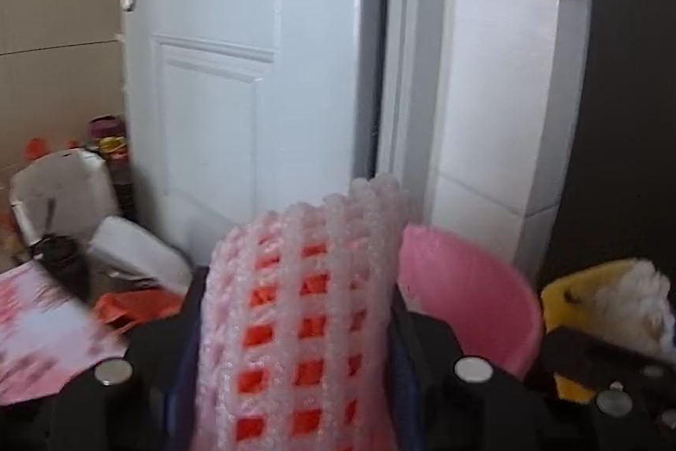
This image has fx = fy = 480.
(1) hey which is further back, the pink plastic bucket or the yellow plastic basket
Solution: the pink plastic bucket
